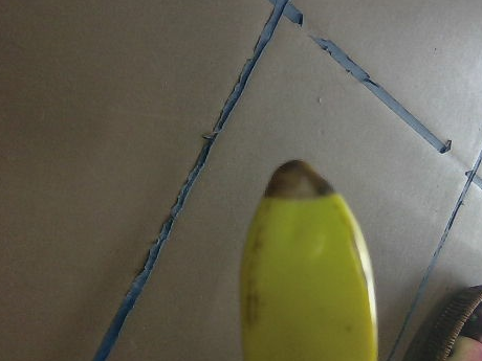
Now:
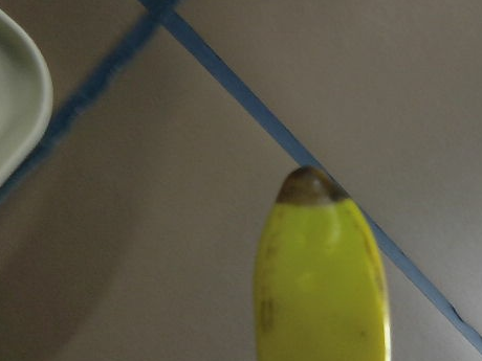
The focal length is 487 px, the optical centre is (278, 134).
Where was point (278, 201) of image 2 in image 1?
moved
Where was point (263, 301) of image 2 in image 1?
moved
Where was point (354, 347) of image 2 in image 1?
moved
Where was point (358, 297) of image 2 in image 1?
moved
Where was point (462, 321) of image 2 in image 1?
out of view
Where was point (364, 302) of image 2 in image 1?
moved
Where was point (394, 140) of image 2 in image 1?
out of view
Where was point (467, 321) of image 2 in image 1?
out of view
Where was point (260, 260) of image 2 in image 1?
moved
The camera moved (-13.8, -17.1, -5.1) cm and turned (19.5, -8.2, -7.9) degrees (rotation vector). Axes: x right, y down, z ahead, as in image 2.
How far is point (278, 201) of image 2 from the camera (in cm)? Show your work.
In image 1: it moved, so can't triangulate
Estimated depth ~ 13.0 cm
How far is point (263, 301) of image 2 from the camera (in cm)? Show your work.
In image 1: it moved, so can't triangulate
Estimated depth ~ 12.2 cm
